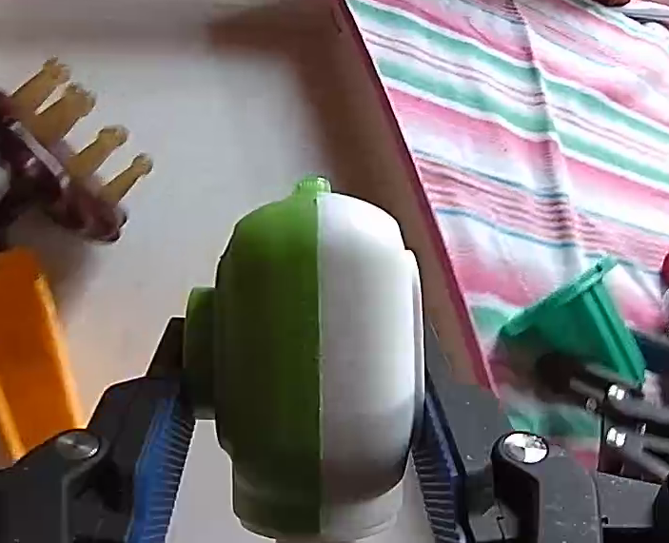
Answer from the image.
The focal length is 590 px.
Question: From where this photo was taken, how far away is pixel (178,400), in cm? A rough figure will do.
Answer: It's 10 centimeters away.

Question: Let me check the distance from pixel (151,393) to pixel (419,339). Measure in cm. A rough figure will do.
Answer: Roughly 5 centimeters in a straight line.

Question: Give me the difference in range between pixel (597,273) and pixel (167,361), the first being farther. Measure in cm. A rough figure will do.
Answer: By about 14 centimeters.

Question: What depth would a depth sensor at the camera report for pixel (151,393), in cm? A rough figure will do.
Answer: Roughly 9 centimeters.

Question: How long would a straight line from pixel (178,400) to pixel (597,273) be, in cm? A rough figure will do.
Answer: It comes to 21 centimeters.

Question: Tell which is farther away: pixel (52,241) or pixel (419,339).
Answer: I think pixel (52,241).

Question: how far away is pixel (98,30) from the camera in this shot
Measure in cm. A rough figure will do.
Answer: 23 centimeters from the camera.

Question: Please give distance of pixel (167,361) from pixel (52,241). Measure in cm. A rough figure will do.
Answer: ~11 centimeters

